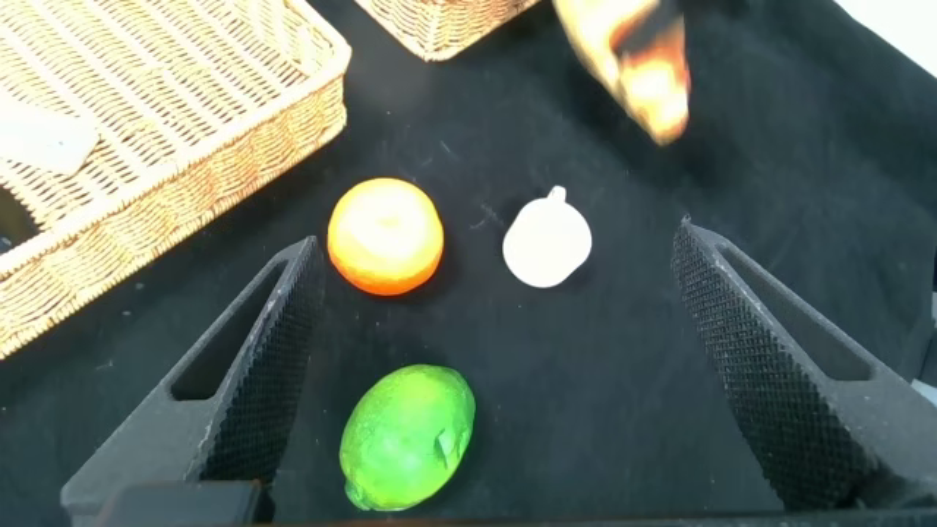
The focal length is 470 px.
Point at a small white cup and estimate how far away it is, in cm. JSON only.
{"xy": [548, 240], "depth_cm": 32.1}
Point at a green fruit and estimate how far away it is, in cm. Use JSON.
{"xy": [407, 429], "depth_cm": 23.3}
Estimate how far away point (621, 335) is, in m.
0.344
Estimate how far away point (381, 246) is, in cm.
27.9
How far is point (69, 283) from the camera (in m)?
0.256
